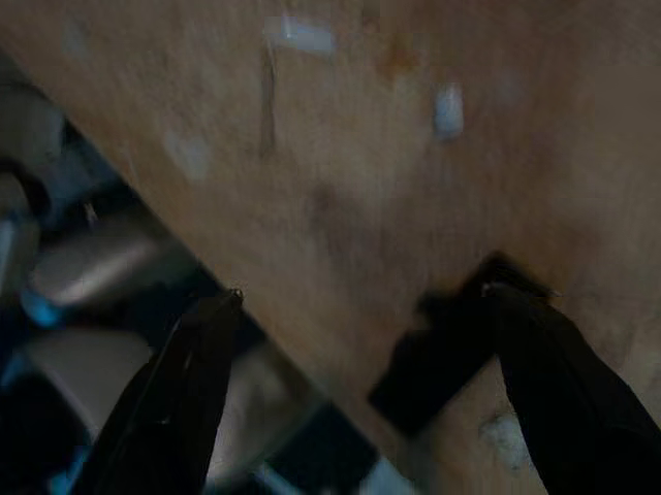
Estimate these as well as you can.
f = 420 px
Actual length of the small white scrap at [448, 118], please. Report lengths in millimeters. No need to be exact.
23 mm
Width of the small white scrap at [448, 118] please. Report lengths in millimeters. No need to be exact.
12 mm
